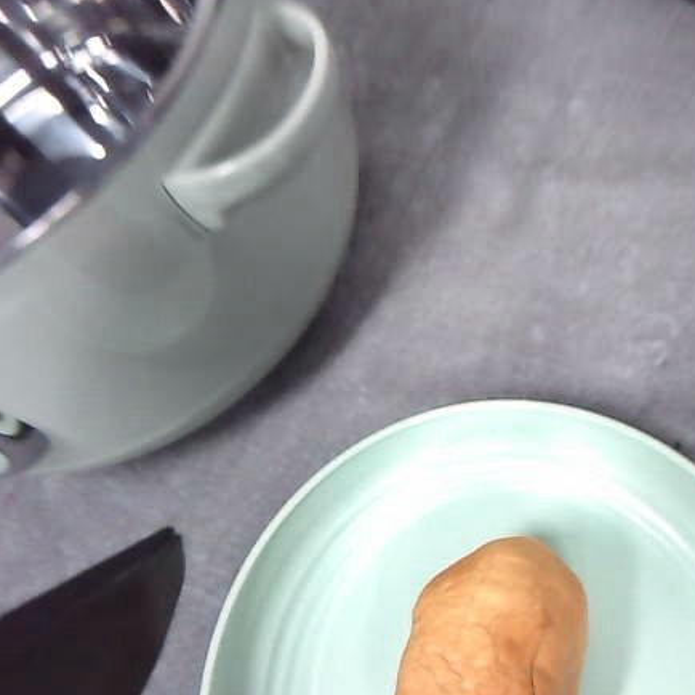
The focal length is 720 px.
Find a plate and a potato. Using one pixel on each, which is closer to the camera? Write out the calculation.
Plate: pixel (309, 641), depth ≈ 26.6 cm
Potato: pixel (490, 666), depth ≈ 20.2 cm
Compare the depths: 20.2 < 26.6
Closer: potato
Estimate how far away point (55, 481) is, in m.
0.329
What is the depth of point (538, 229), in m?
0.324
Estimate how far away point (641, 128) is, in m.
0.333
